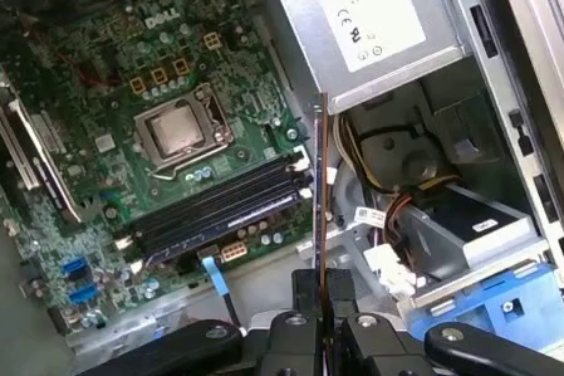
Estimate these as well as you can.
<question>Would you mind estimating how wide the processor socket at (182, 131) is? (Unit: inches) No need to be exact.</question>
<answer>3</answer>
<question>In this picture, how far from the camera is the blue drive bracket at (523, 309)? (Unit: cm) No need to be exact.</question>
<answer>26</answer>
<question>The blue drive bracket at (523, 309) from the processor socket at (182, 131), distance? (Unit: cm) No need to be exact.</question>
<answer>26</answer>
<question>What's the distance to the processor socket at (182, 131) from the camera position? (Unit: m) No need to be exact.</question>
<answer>0.39</answer>
